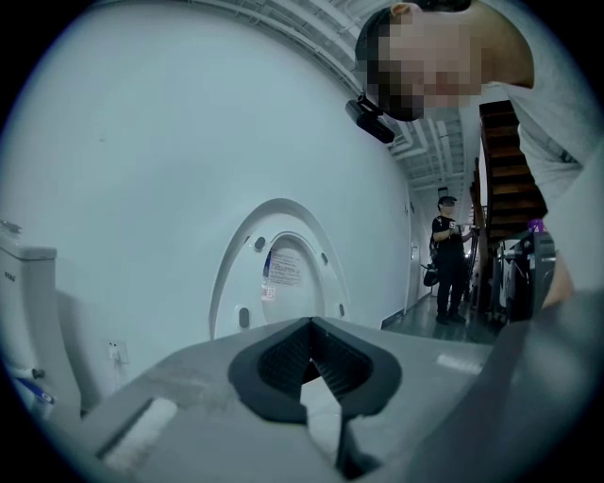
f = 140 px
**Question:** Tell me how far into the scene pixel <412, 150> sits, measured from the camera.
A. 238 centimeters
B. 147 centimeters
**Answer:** B. 147 centimeters

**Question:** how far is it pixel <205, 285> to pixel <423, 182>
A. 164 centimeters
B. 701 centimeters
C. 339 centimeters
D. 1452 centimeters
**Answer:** C. 339 centimeters

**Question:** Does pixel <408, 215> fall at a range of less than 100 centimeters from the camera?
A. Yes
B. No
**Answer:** B. No

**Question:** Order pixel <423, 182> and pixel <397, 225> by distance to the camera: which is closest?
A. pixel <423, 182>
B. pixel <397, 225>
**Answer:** B. pixel <397, 225>

